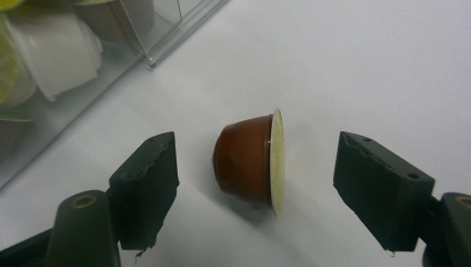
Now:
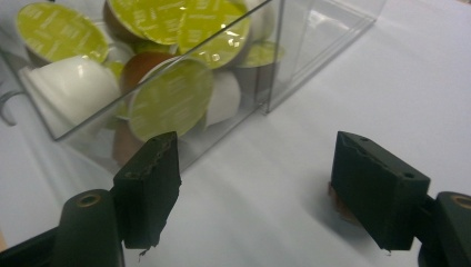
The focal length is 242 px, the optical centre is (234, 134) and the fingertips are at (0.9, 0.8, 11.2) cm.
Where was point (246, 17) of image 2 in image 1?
out of view
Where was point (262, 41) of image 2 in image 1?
out of view
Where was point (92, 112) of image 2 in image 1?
out of view
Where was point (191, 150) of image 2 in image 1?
[51, 125]
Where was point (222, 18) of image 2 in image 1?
out of view
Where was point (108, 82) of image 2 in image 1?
out of view
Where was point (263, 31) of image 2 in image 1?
out of view
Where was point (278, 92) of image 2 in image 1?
[168, 38]
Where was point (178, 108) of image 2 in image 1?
out of view
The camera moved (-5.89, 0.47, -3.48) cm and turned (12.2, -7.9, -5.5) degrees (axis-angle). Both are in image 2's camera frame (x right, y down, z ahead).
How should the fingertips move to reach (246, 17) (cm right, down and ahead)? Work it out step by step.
Match in image 1: out of view, so can't triangulate
Estimated depth ~ 12.2 cm
Right of the camera = (x - centre x) * depth / focal length = (246 - 234) * 12.2 / 242 = 0.6 cm
Down from the camera = (y - centre y) * depth / focal length = (17 - 134) * 12.2 / 242 = -5.9 cm
From the fingertips = (right, down, depth) - fingertips = (0.6, -5.9, 12.2) - (0.9, 0.8, 11.2) = (-0.3, -6.7, 1.0) cm
If I closed now, would that point be between the fingertips? no
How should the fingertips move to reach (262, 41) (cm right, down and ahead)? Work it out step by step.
Match in image 1: out of view, so can't triangulate
Estimated depth ~ 15.0 cm
Right of the camera = (x - centre x) * depth / focal length = (262 - 234) * 15.0 / 242 = 1.7 cm
Down from the camera = (y - centre y) * depth / focal length = (41 - 134) * 15.0 / 242 = -5.8 cm
From the fingertips = (right, down, depth) - fingertips = (1.7, -5.8, 15.0) - (0.9, 0.8, 11.2) = (0.8, -6.6, 3.8) cm
If I closed now, would that point be between the fingertips? no
